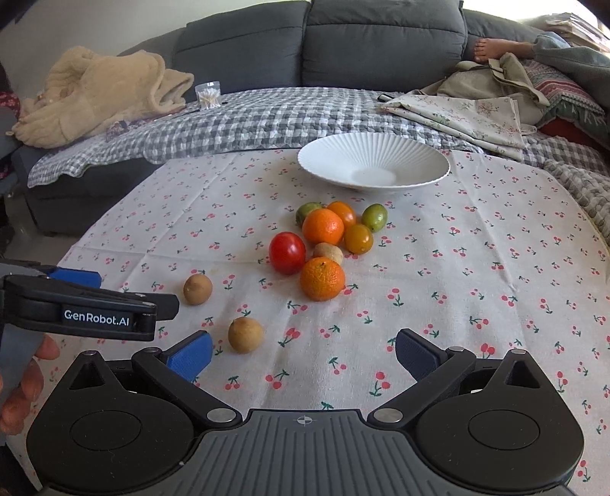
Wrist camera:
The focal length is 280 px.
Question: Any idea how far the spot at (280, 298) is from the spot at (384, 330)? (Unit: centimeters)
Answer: 9.1 cm.

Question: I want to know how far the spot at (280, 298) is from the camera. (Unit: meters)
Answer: 0.243 m.

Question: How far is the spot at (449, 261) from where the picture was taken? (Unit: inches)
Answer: 10.0 in.

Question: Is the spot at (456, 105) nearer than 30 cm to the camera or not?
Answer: Nope.

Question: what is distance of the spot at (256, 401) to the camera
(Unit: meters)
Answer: 0.173 m.

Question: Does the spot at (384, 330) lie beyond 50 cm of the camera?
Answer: Nope.

